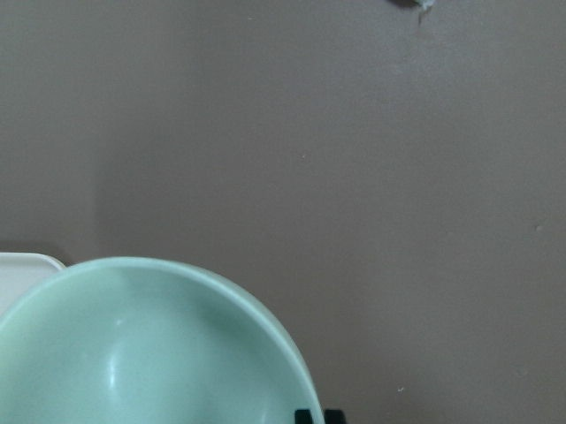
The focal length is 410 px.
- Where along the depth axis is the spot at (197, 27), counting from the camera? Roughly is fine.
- about 0.30 metres
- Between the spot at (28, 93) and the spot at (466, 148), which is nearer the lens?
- the spot at (466, 148)
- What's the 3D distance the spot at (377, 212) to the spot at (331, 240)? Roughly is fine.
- about 0.04 metres
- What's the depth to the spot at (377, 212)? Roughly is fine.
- about 0.28 metres
